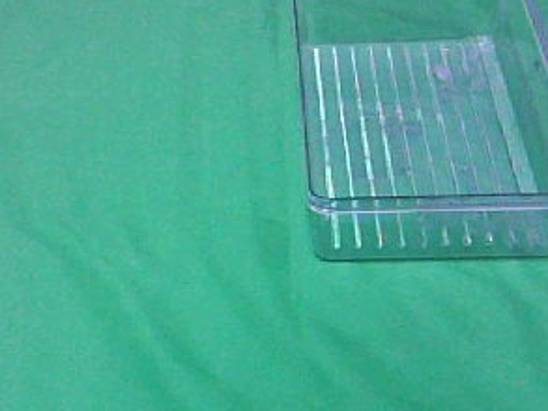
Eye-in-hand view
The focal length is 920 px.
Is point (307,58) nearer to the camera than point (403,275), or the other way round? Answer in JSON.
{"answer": "point (403,275)"}
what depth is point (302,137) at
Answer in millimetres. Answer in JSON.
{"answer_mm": 481}
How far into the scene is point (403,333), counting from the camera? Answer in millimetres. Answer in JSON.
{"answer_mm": 433}
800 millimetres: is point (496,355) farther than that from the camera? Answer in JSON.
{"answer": false}
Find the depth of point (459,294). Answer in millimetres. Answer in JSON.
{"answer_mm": 450}
